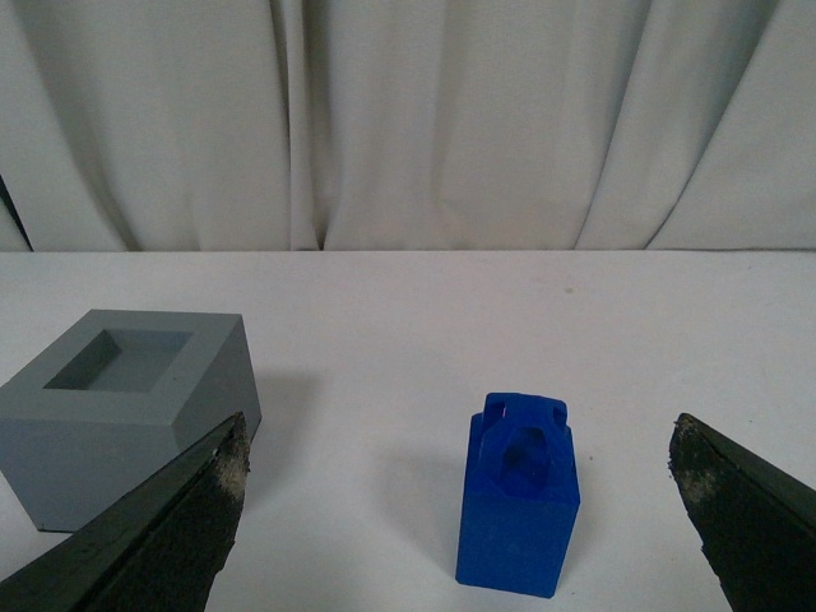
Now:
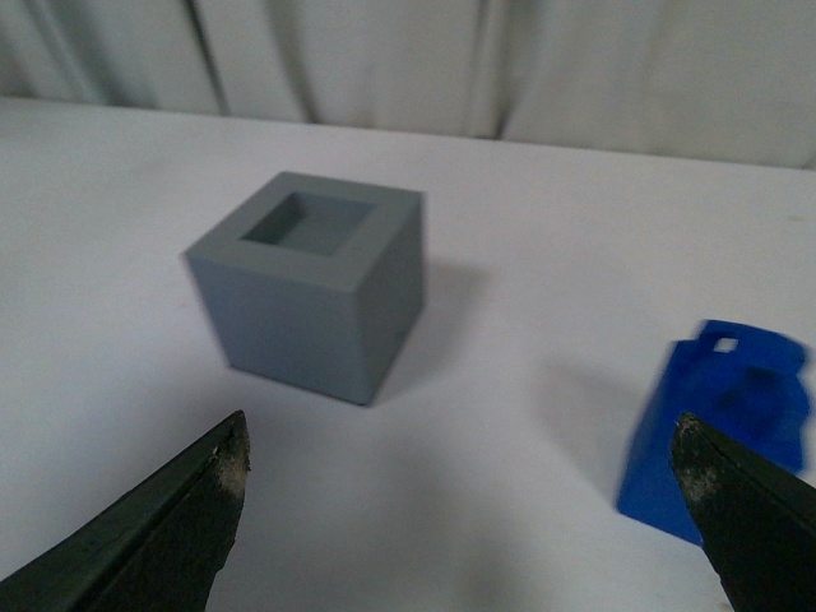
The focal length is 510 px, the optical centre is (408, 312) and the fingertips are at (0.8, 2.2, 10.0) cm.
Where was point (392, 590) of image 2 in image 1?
out of view
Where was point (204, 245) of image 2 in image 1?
[1, 401]
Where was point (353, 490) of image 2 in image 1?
out of view
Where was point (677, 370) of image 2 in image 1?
[474, 441]
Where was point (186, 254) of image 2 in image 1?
out of view
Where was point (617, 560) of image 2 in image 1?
out of view
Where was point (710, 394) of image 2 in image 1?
[498, 457]
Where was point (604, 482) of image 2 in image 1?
[444, 557]
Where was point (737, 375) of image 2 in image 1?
[514, 436]
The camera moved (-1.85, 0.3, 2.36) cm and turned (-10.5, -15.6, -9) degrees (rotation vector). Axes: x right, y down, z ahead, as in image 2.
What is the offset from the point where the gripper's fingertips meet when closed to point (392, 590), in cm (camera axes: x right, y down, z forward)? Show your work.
In image 1: out of view, so can't triangulate
Depth ~ 20.1 cm
Right of the camera ~ -0.7 cm
Down from the camera ~ 11.1 cm
From the fingertips = (right, down, depth) - fingertips = (-0.7, 11.1, 20.1) - (0.8, 2.2, 10.0) = (-1.5, 8.9, 10.1) cm
If I closed now, would that point be between the fingertips? no
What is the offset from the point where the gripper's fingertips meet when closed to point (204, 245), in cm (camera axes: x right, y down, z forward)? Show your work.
In image 1: (1, 401)
Lens distortion: small, but the shift is too small to rely on once the turn is undone
Depth ~ 24.6 cm
Right of the camera = (x - centre x) * depth / focal length = (204 - 408) * 24.6 / 510 = -9.8 cm
Down from the camera = (y - centre y) * depth / focal length = (245 - 312) * 24.6 / 510 = -3.2 cm
From the fingertips = (right, down, depth) - fingertips = (-9.8, -3.2, 24.6) - (0.8, 2.2, 10.0) = (-10.6, -5.4, 14.6) cm
If I closed now, would that point be between the fingertips? no
